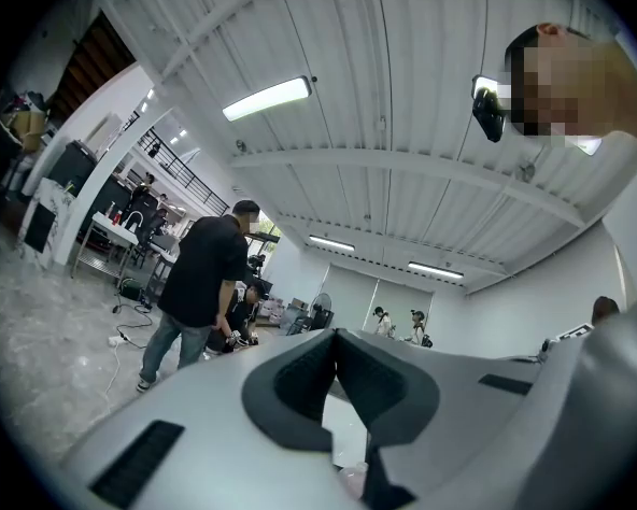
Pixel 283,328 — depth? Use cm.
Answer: approximately 430.6 centimetres
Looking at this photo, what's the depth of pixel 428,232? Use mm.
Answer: approximately 2446 millimetres
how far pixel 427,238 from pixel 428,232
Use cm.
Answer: approximately 19.0 centimetres
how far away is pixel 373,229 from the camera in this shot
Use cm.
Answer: approximately 311.4 centimetres
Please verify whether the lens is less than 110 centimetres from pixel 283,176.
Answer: no
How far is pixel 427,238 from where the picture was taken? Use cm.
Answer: approximately 259.6 centimetres
